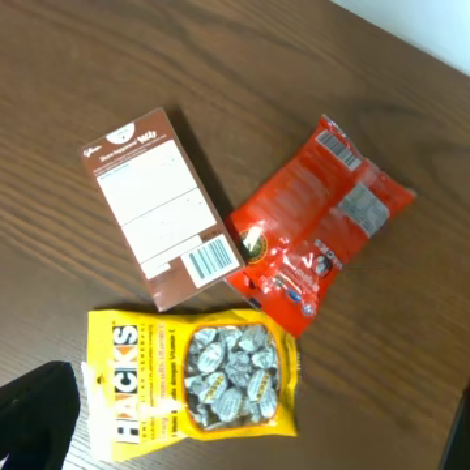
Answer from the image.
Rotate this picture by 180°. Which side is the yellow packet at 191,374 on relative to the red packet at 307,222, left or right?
Right.

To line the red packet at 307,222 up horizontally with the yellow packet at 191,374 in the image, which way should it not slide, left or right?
Right.

